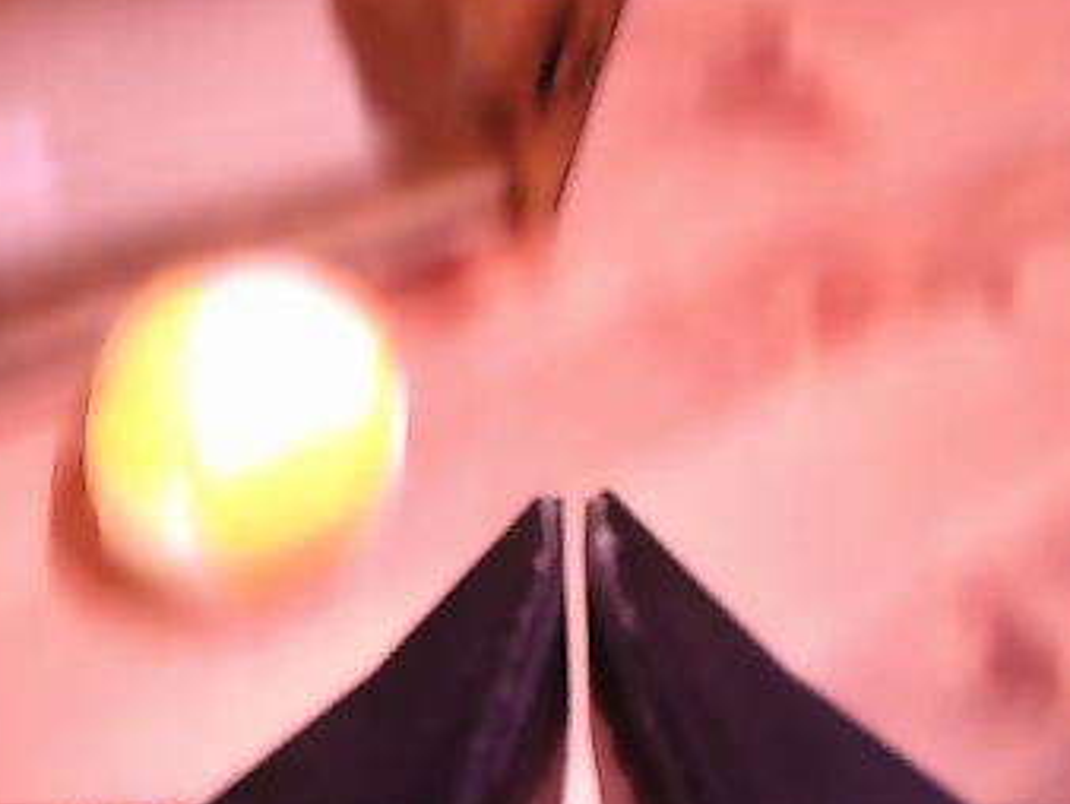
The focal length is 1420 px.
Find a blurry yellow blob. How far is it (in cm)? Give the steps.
Pixel: (245, 432)
Endpoints: (87, 425), (403, 425)
Size in the image = 403 − 87 = 316 px
Real size ≈ 5.7 cm
Depth = focal length × real size ÷ size in the image = 1420 × 5.7 ÷ 316 = 25.6 cm
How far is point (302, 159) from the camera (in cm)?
32.2
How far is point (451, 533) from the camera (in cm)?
28.9
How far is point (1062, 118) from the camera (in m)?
0.43
